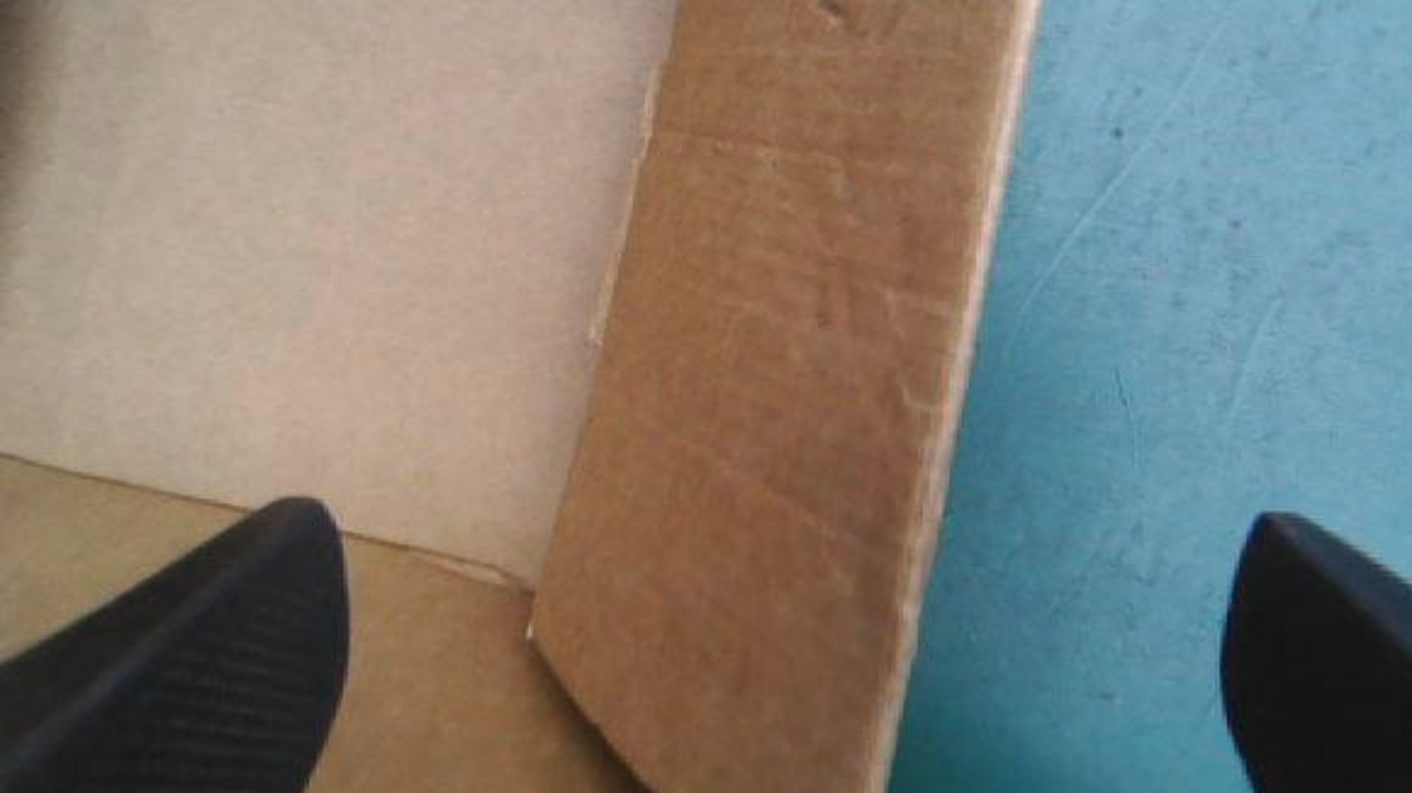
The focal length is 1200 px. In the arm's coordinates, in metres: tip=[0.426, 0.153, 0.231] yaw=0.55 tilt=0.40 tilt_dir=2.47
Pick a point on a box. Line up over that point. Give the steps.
Box: pixel (415, 64)
Spot straight below the gripper: (870, 429)
Offset right in the picture ≈ -0.104 m
Offset up in the picture ≈ 0.079 m
Picture right, in the arm's axes = (cos(yaw), sin(yaw)) = (cos(0.55), sin(0.55)) = (0.853, 0.523)
Picture up, in the arm's axes = (-sin(yaw), cos(yaw)) = (-0.523, 0.853)
Move = offset right · picture right + offset up · picture up = -0.104 · (0.853, 0.523) + 0.079 · (-0.523, 0.853) = (-0.130, 0.013) m
New position = tip + move = (0.426, 0.153) + (-0.130, 0.013) = (0.296, 0.166) m
Length of the move = √((-0.130)² + 0.013²) = 0.131 m
Lined up to begin with (within 0.02 m)? 0.131 ≥ 0.02, so no
